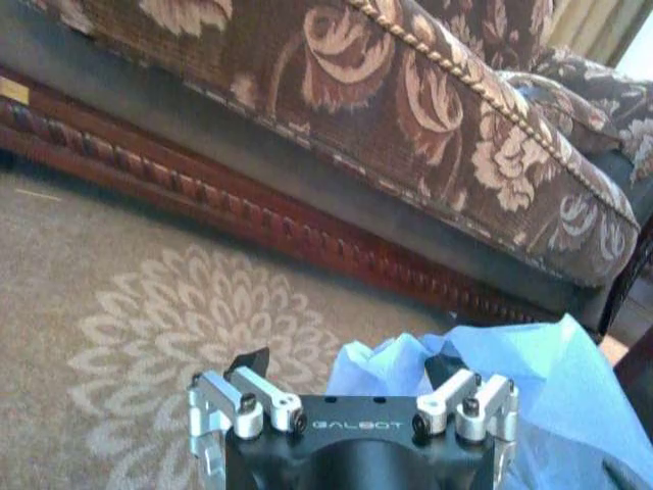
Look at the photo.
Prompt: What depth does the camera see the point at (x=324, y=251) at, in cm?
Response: approximately 65.9 centimetres

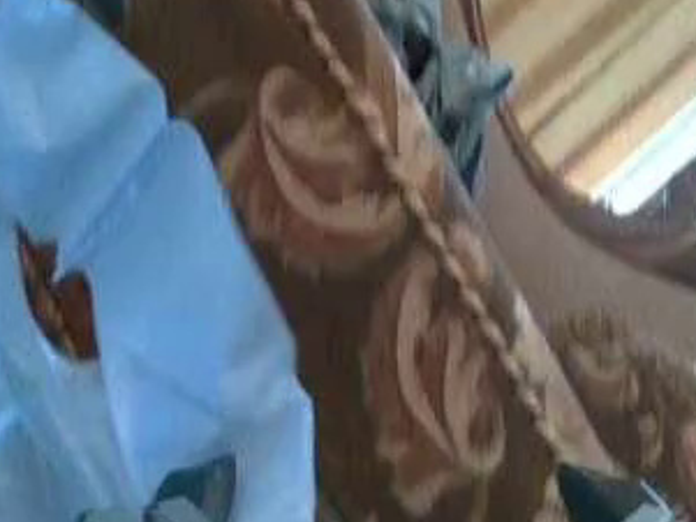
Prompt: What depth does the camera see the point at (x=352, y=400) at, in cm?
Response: approximately 56.6 centimetres

